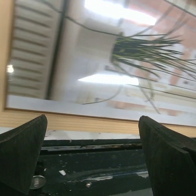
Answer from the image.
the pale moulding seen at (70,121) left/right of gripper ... Left
